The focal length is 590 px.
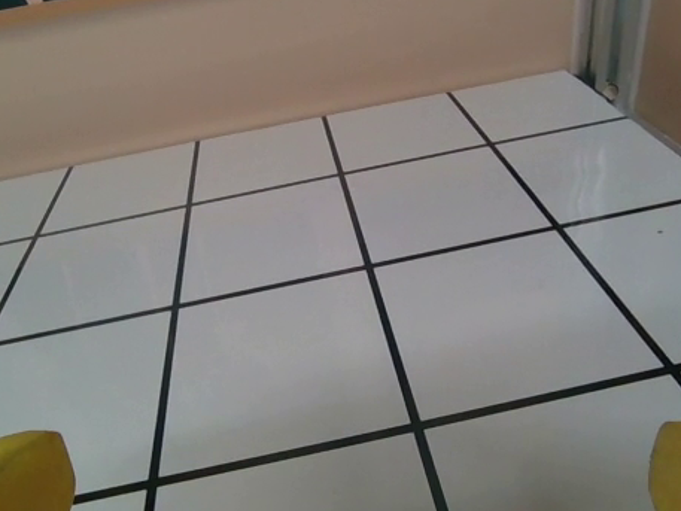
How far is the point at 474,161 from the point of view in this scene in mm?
369

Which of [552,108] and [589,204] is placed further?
[552,108]

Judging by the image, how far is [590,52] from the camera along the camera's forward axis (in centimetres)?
48.6

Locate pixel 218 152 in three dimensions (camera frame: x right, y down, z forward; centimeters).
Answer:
(-9.0, -7.6, 43.4)

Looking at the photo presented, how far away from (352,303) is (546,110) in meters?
0.229

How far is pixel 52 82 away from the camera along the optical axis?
45.5 cm

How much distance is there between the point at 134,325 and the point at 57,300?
5.8cm

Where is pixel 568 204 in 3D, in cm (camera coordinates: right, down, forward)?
(12.3, -2.7, 31.7)

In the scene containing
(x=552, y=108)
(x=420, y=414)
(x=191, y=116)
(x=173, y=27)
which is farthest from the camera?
(x=191, y=116)

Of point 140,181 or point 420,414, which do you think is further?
point 140,181

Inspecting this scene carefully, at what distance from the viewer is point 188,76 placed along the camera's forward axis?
0.468 metres

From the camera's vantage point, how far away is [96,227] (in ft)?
1.225

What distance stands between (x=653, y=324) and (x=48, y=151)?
1.498 feet

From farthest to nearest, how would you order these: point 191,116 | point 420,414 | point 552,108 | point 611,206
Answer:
1. point 191,116
2. point 552,108
3. point 611,206
4. point 420,414

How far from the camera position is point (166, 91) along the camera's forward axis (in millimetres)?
471

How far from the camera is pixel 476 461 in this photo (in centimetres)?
20.4

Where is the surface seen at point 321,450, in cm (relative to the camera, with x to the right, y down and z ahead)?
(-0.7, 7.2, 21.8)

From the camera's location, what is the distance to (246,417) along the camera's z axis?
0.770ft

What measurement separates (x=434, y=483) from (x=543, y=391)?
57 millimetres

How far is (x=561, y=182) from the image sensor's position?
13.20 inches

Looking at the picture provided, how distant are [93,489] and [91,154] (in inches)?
13.40

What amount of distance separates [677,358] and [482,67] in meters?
0.337

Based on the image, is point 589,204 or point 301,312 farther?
point 589,204
